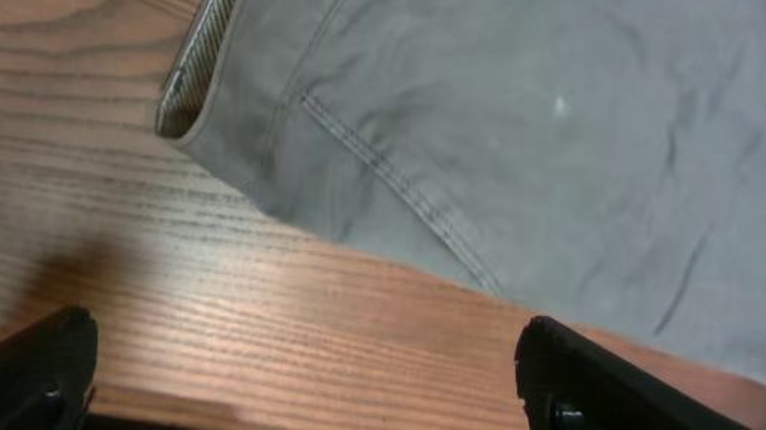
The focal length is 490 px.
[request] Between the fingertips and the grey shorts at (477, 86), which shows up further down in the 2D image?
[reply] the fingertips
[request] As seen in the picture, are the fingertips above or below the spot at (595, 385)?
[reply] above
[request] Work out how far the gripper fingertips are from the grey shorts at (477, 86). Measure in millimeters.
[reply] 157 mm
